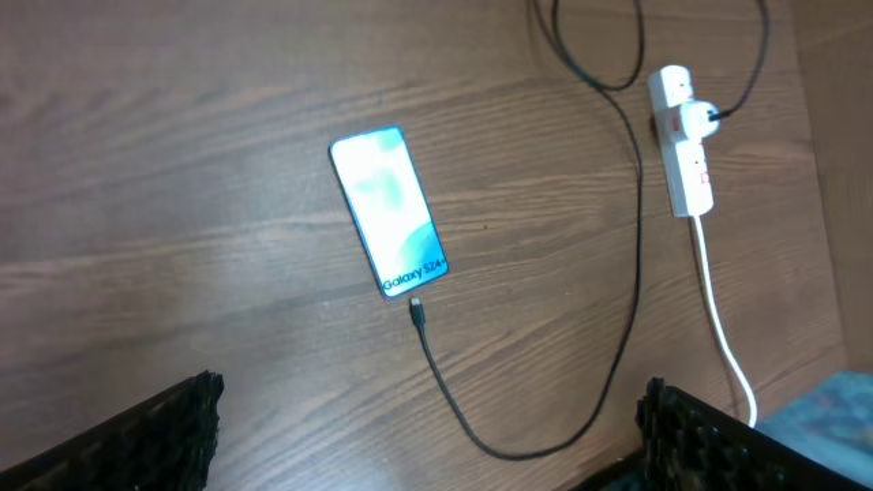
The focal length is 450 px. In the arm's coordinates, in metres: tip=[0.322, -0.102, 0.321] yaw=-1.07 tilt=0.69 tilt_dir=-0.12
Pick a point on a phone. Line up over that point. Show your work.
Phone: at (371, 157)
Going straight down, the gripper lands at: (272, 313)
Offset right in the image ~ 0.083 m
Offset up in the image ~ 0.148 m
Image right, in the arm's axes = (cos(yaw), sin(yaw)) = (cos(-1.07), sin(-1.07)) = (0.480, -0.877)
Image up, in the arm's axes = (-sin(yaw), cos(yaw)) = (0.877, 0.480)
Move = offset right * image right + offset up * image up = 0.083 * (0.480, -0.877) + 0.148 * (0.877, 0.480) = (0.170, -0.002) m
New position = tip + move = (0.322, -0.102) + (0.170, -0.002) = (0.492, -0.104) m
Distance to move = sqrt(0.170**2 + (-0.002)**2) = 0.170 m
Already lined up (within 0.02 m)? 0.170 >= 0.02, so no
